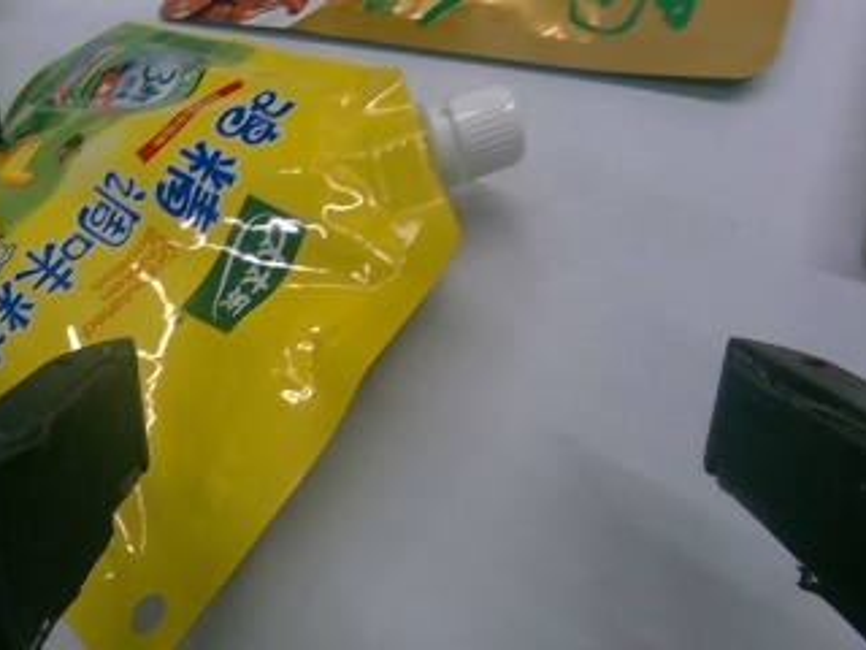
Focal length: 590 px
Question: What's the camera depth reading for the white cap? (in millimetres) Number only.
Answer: 136

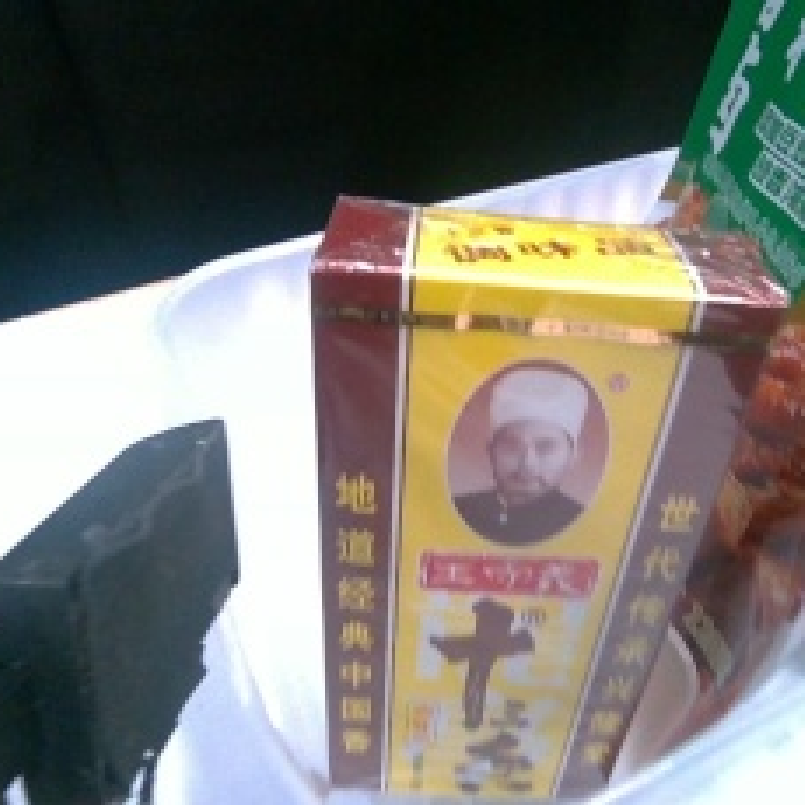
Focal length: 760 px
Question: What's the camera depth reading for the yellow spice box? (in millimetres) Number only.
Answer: 99

